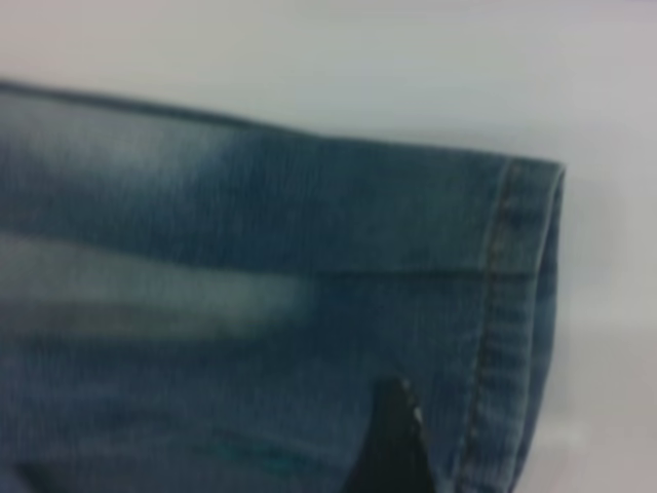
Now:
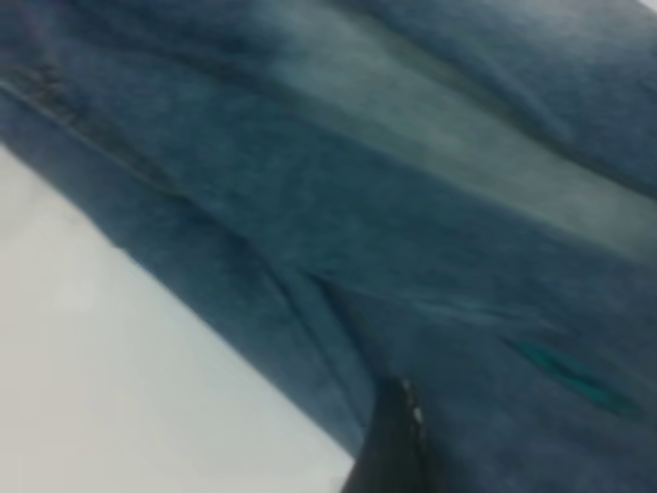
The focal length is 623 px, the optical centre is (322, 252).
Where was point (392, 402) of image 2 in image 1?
on the gripper
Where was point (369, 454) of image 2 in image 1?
on the gripper
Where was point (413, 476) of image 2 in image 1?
on the gripper
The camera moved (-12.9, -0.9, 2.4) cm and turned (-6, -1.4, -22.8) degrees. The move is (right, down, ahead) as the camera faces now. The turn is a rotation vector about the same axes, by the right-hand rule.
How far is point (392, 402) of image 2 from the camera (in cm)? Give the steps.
In image 1: it moves with the camera, so can't triangulate
Depth ~ 11.1 cm
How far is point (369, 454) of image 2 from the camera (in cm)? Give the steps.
In image 1: it moves with the camera, so can't triangulate
Depth ~ 9.6 cm
